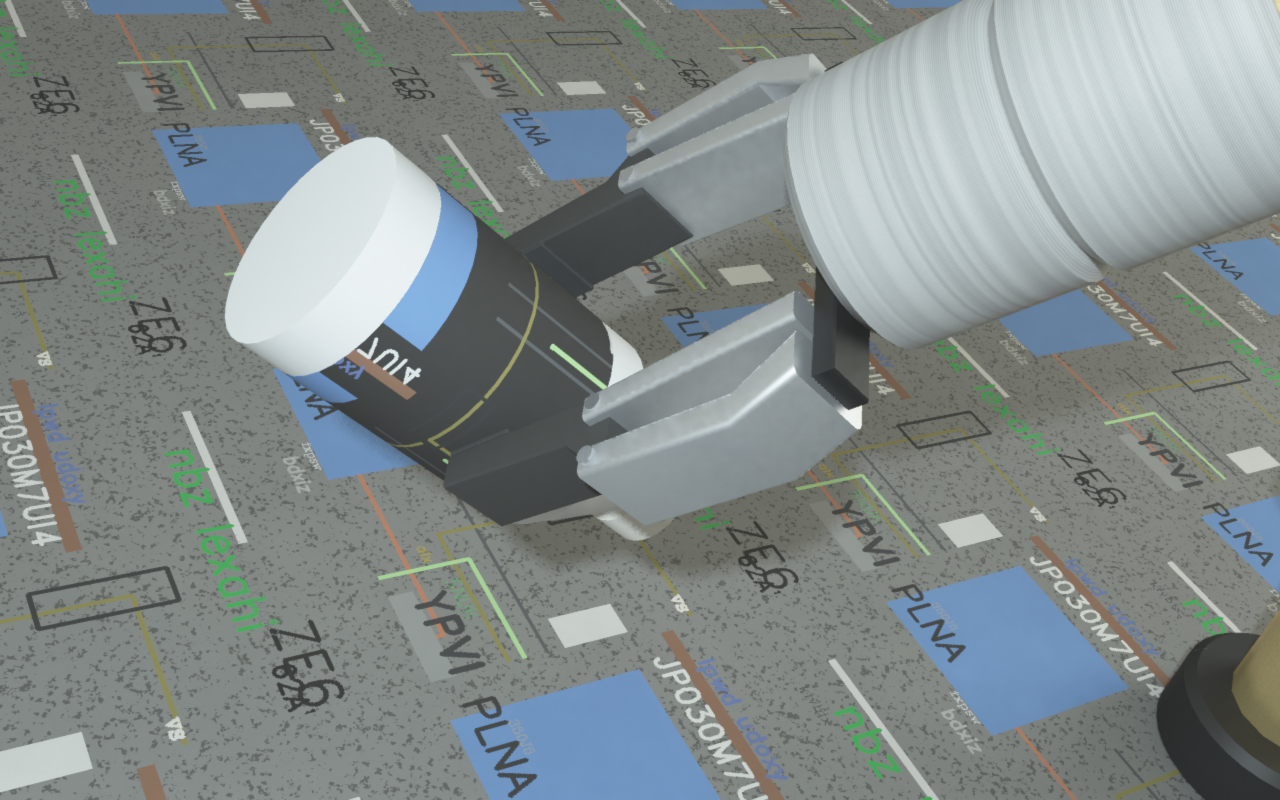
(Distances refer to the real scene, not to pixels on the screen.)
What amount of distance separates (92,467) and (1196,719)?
484mm

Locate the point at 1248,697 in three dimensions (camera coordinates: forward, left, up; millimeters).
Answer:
(627, -259, -127)

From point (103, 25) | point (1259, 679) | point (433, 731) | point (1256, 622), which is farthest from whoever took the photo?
point (103, 25)

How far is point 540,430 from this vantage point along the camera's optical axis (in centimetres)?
35.8

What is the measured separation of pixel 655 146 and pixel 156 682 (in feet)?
0.987

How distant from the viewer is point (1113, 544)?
75.7 centimetres

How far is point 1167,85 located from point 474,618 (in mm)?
413

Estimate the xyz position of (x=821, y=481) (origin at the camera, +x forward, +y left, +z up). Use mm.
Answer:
(741, -91, -41)

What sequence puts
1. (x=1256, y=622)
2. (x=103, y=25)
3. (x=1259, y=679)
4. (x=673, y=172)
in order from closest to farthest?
(x=673, y=172) → (x=1259, y=679) → (x=1256, y=622) → (x=103, y=25)

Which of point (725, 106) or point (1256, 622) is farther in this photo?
point (1256, 622)

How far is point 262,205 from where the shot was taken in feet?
2.665

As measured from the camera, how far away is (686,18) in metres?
1.142

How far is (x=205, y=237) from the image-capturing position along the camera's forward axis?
77.7cm

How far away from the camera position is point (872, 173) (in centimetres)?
30.1

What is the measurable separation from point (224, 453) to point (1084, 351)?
519mm

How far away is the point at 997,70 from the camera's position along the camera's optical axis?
0.287 m

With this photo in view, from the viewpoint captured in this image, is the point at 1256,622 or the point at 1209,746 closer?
the point at 1209,746

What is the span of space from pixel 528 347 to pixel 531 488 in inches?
1.41

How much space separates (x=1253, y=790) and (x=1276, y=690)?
0.139 ft

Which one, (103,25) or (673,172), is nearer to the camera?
(673,172)

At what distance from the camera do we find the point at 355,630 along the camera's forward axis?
0.596 m

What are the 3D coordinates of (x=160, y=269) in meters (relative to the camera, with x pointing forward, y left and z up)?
(0.747, 0.243, 0.066)

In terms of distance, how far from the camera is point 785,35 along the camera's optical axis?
116.2 centimetres
